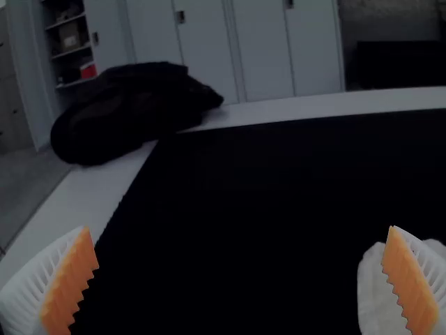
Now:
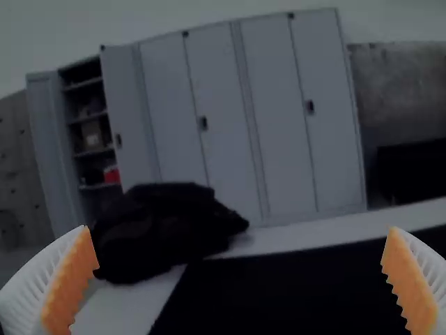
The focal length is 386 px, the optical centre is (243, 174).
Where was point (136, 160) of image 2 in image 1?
[113, 54]
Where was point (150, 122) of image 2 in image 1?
[127, 17]
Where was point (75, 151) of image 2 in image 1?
[52, 54]
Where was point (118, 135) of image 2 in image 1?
[95, 33]
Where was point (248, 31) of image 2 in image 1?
out of view
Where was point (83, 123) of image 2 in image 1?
[61, 27]
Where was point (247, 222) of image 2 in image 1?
[222, 97]
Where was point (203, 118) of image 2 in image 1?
[181, 11]
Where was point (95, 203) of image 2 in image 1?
[72, 102]
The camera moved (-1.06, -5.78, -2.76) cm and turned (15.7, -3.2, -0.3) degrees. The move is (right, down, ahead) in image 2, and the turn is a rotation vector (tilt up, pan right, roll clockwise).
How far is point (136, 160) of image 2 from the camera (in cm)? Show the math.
Same point in image 1: (113, 54)
Lens distortion: too large to triangulate
Depth ≈ 339.1 cm
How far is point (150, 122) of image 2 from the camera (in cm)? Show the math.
Same point in image 1: (127, 17)
Lens distortion: too large to triangulate
Depth ≈ 351.7 cm
